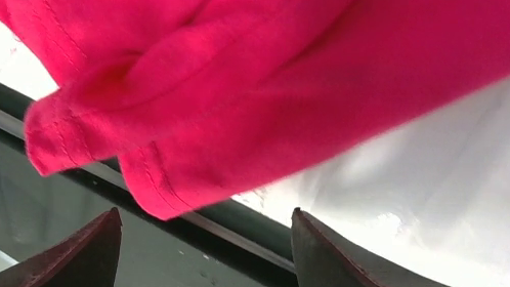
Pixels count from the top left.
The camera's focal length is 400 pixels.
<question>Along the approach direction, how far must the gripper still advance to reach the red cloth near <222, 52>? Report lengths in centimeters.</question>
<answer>2.5</answer>
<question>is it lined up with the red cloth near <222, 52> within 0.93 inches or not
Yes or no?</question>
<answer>no</answer>
